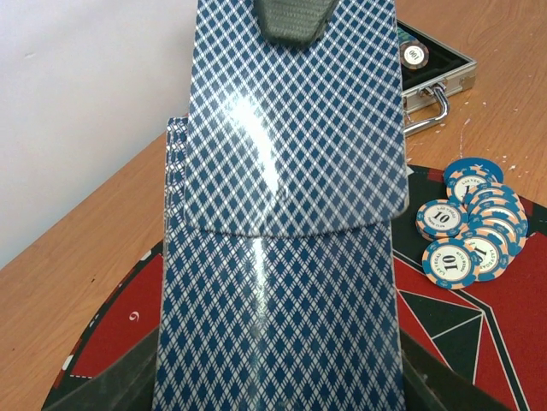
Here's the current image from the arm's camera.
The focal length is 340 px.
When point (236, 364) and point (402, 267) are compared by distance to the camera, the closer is point (236, 364).
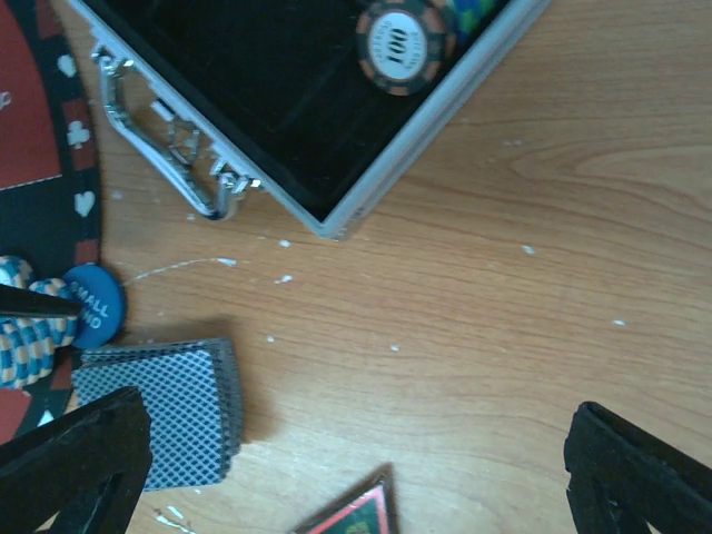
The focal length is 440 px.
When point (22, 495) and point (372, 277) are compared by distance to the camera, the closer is point (22, 495).
